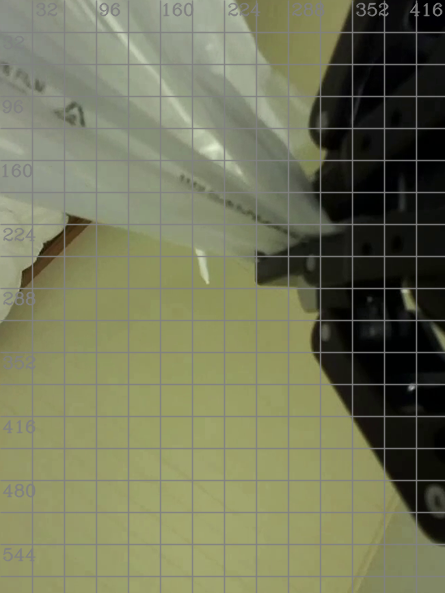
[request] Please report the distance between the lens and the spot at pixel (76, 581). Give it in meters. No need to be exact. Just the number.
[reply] 1.3
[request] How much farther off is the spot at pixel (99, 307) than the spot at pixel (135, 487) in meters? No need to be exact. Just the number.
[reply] 0.3
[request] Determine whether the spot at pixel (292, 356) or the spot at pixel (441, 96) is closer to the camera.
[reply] spot at pixel (441, 96)
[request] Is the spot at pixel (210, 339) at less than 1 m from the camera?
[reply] No.
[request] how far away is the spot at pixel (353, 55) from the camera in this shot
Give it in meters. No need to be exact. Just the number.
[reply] 0.1
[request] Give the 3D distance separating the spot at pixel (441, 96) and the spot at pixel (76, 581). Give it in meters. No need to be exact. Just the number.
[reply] 1.6
